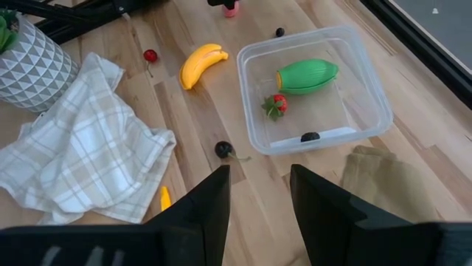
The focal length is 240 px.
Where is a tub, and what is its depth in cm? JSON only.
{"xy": [324, 112], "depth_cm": 35.9}
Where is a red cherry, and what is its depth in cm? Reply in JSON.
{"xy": [151, 55], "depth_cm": 44.2}
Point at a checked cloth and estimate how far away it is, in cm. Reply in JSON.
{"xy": [88, 154], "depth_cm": 33.7}
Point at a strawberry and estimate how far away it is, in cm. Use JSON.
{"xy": [276, 105], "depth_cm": 34.1}
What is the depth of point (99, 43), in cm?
50.2
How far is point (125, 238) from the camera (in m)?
0.035
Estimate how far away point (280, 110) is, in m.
0.349
